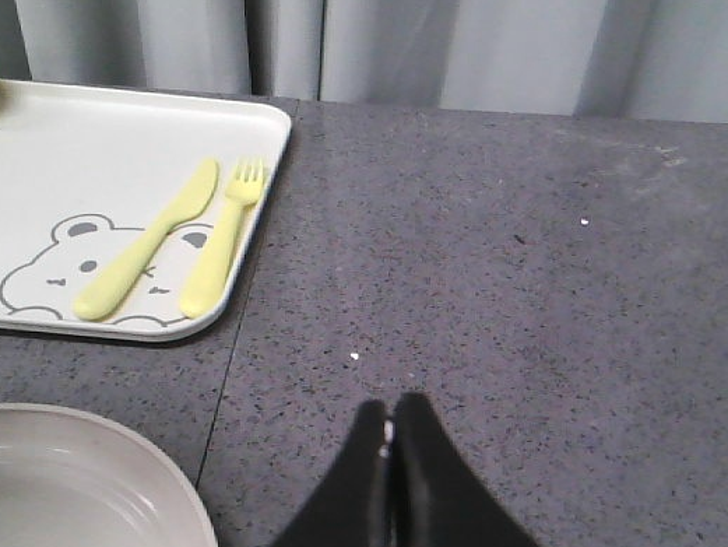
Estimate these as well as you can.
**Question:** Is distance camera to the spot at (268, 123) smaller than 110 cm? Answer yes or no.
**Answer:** yes

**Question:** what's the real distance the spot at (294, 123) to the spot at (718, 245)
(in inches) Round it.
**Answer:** 13 in

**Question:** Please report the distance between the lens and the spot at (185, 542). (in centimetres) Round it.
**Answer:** 26 cm

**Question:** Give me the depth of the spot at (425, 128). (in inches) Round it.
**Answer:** 23 in

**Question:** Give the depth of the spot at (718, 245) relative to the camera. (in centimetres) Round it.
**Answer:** 46 cm

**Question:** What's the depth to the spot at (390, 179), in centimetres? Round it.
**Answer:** 51 cm

